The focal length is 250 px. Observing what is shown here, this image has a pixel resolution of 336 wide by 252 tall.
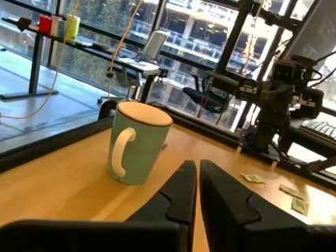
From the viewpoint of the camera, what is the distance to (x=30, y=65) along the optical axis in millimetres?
3903

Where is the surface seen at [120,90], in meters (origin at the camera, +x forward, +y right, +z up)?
(3.485, -0.651, 0.489)

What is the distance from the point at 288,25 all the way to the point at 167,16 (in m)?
2.472

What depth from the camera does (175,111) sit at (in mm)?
866

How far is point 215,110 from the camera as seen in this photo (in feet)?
9.231

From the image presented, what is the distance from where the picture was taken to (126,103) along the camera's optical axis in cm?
42.4

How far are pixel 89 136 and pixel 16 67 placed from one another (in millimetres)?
3747

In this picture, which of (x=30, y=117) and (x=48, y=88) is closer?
(x=30, y=117)

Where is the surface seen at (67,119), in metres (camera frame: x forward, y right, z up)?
(2.619, -1.043, 0.069)

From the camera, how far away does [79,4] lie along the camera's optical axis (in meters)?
3.596

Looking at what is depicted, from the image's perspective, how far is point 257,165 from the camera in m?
0.692

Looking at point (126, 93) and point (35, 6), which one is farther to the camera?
point (35, 6)

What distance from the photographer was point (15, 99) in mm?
2658

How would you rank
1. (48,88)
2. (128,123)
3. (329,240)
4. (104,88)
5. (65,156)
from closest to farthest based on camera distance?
(329,240) → (128,123) → (65,156) → (48,88) → (104,88)

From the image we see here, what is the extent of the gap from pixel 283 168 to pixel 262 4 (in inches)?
34.49

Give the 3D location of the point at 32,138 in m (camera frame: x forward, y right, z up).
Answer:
(2.059, -1.119, -0.106)

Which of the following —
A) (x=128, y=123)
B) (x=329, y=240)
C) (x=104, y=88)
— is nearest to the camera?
(x=329, y=240)

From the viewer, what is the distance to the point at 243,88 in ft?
2.057

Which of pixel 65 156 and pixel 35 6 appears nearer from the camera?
pixel 65 156

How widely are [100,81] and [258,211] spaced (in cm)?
379.6

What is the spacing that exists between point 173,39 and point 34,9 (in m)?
2.205

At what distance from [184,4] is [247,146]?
3018mm

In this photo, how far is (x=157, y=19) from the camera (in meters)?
3.388
